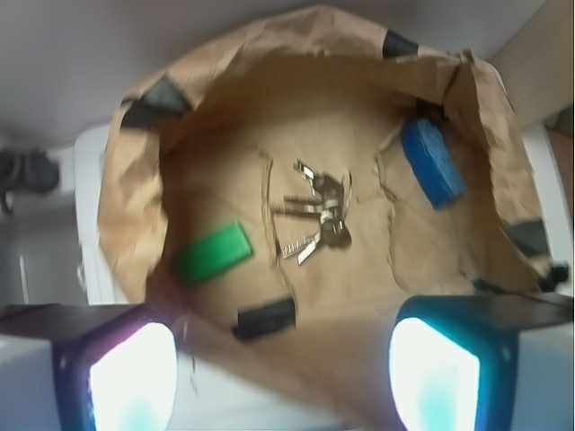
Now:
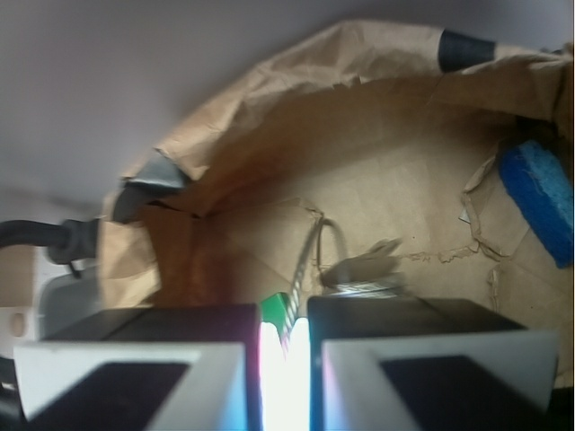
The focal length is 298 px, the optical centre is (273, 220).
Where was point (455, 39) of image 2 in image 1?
[395, 37]
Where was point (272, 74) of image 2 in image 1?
[265, 33]
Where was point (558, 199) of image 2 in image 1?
[438, 161]
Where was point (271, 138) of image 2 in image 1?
[240, 89]
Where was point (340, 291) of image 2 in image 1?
[284, 221]
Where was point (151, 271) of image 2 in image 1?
[157, 180]
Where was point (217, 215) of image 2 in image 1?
[176, 154]
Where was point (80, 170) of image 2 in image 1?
[39, 92]
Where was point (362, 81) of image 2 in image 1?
[325, 54]
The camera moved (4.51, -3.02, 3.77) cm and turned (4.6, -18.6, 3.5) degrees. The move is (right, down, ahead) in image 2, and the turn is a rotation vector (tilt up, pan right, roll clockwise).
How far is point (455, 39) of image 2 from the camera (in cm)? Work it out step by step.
Match in image 1: (395, 37)
Lens distortion: too large to triangulate
Depth ≈ 10.0 cm
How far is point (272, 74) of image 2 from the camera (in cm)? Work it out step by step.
Match in image 1: (265, 33)
Lens distortion: small
Without the rotation = (265, 33) rotated by (-4.6, 18.6, -3.5) degrees = (352, 56)
Shift in x = 352 - 272 = 80 px
Pixels from centre = 352 - 273 = 79 px
Depth = (focal length * move right - pixels from centre * move ahead) / shift = (298 * 4.51 - 79 * 3.77) / 80 = (1343.98 - 297.83) / 80 = 1046.15 / 80 = 13.1 cm
